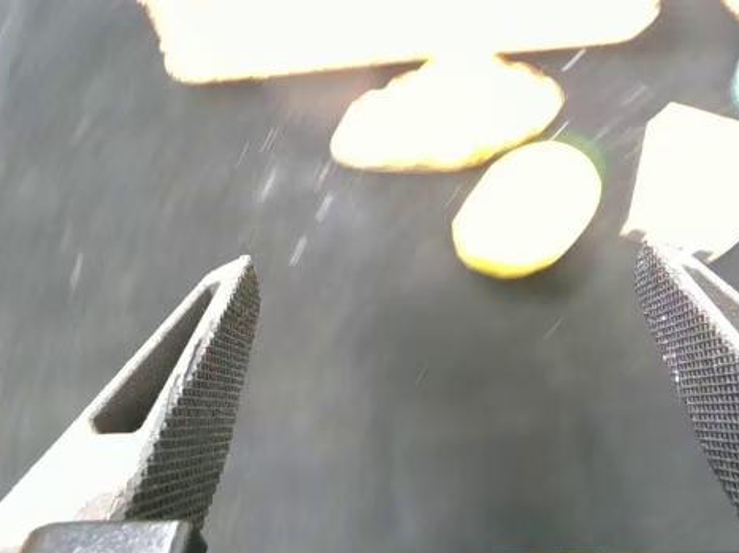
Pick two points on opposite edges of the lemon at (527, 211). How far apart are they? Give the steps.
Physical size ≈ 6.4 cm
Endpoints: (484, 176), (570, 246)
Size in pixels = √((570 − 484)² + (246 − 176)²) = 111 px
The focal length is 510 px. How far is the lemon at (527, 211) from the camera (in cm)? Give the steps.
Distance = focal length × physical size ÷ size in pixels = 510 × 6.4 ÷ 111 = 29.4 cm
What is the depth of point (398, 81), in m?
0.40
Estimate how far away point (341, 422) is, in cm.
27.5
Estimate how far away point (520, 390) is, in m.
0.29
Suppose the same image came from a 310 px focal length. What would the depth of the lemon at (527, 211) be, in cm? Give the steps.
Distance = focal length × physical size ÷ size in pixels = 310 × 6.4 ÷ 111 = 17.9 cm
